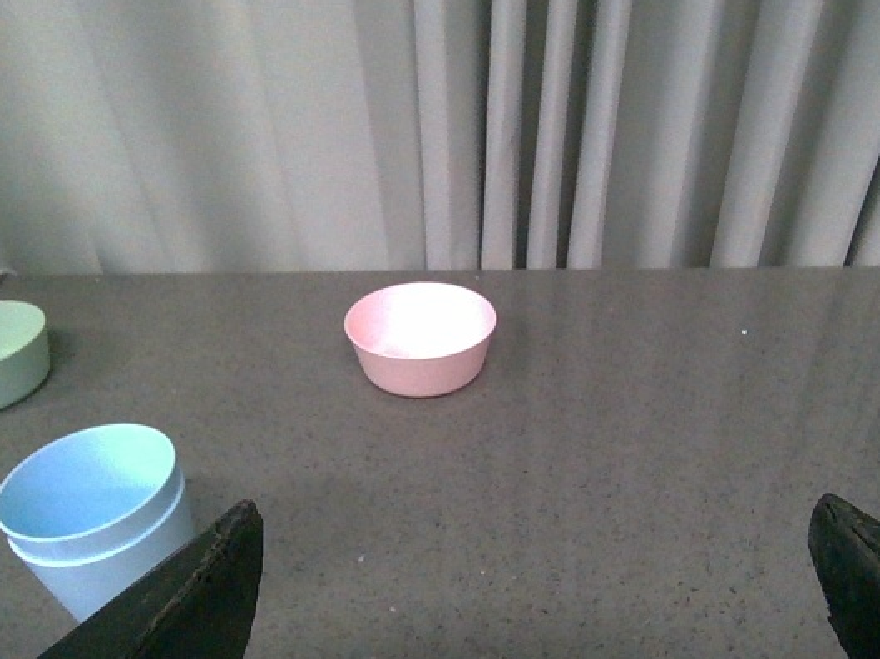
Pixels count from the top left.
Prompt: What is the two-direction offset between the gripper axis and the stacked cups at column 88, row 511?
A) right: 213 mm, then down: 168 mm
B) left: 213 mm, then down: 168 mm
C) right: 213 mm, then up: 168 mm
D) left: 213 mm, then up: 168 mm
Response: B

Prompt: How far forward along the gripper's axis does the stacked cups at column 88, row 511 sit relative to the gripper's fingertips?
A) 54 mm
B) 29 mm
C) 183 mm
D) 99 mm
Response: C

